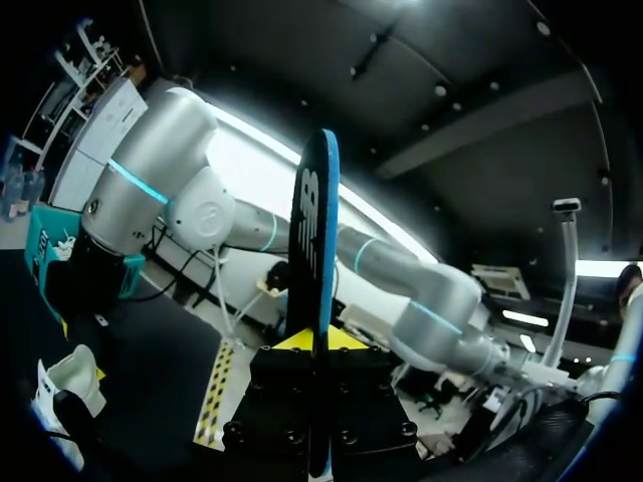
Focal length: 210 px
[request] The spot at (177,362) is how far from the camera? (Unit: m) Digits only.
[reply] 0.431
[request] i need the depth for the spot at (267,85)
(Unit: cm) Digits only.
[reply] 252.0
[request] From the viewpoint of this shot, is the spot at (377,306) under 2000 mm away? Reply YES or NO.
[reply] NO.
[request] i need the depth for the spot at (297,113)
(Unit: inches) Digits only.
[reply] 113.8
